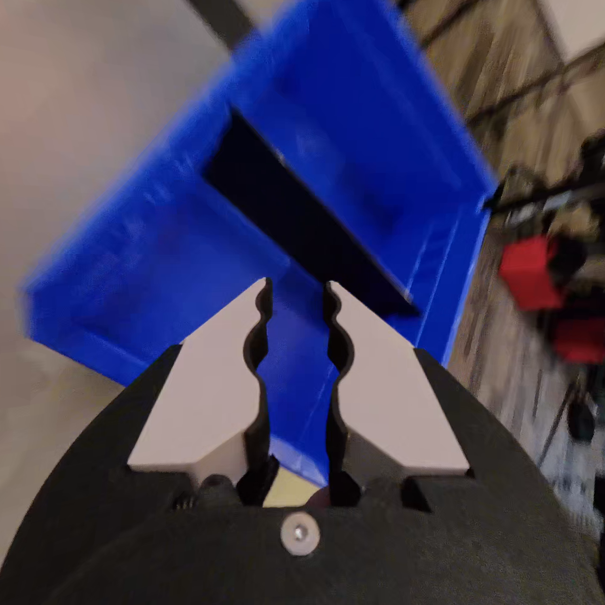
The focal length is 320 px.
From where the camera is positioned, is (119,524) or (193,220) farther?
(193,220)

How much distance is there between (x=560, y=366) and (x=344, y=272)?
10.955 feet

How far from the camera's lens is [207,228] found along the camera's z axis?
0.796ft

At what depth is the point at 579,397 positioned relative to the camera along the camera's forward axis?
2915mm

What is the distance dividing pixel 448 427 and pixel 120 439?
0.234 ft

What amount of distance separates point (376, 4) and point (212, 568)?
1.024 feet

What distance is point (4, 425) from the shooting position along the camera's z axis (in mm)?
166

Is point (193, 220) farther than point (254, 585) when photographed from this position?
Yes

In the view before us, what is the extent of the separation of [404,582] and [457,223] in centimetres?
31.1

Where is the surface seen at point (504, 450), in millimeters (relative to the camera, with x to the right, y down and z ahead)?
(42, 31, 66)

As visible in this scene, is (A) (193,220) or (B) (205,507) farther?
(A) (193,220)

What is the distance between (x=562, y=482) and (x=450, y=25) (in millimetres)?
3181

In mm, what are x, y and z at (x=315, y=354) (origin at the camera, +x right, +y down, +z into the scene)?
(11, 48, 287)

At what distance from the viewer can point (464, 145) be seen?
28.1cm

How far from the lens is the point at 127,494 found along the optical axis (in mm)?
56

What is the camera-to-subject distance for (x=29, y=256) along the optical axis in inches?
7.14

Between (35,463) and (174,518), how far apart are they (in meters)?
0.184

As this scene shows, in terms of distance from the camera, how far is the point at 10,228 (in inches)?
7.00

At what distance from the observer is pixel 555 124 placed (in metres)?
3.286

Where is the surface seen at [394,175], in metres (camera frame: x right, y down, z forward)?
(0.092, -0.127, 0.328)

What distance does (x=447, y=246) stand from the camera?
0.955ft
